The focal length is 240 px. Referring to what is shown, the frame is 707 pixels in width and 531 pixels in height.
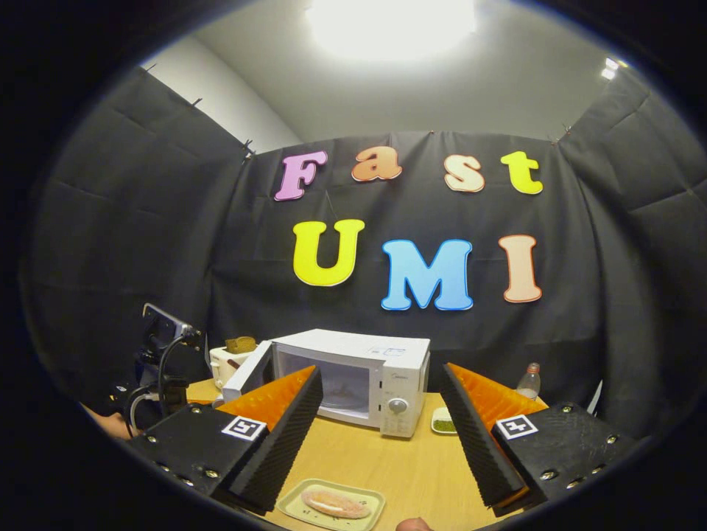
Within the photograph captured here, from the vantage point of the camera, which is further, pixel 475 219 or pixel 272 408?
pixel 475 219

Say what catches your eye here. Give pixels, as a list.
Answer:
- table [394,464]
- shallow tray [292,509]

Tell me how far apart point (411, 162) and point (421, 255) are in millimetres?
513

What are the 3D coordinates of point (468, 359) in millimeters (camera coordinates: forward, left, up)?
(724, -412, -393)

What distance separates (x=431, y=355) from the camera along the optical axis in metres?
0.78

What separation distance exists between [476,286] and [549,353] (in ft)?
1.45

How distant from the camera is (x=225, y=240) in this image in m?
1.12

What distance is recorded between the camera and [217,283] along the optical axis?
1049 millimetres

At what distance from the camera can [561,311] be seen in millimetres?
613

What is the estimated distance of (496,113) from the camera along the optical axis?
58.95 inches

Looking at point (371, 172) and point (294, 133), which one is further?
point (294, 133)

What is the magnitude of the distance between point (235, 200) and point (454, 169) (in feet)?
3.83

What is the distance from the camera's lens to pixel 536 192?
2.446 ft

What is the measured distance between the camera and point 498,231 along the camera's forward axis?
2.561 feet

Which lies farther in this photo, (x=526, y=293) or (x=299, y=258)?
(x=299, y=258)

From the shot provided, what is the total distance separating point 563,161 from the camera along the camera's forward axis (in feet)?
2.21

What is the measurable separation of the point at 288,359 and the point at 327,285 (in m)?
0.41

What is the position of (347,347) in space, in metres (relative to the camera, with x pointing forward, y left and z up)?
(0.576, 0.018, -0.241)
